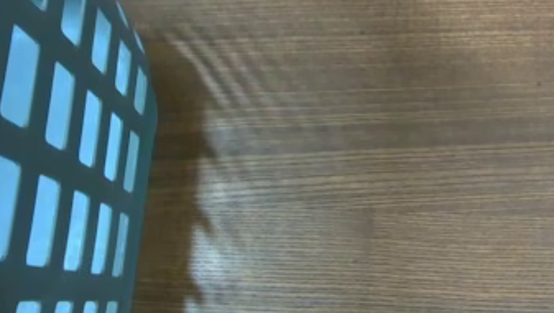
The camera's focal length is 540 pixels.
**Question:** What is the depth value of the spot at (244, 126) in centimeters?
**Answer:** 30.1

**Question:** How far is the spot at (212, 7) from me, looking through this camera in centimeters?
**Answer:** 32.6

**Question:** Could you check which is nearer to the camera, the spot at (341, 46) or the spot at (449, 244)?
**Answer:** spot at (449, 244)

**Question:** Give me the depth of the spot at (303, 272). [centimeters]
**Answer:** 27.4

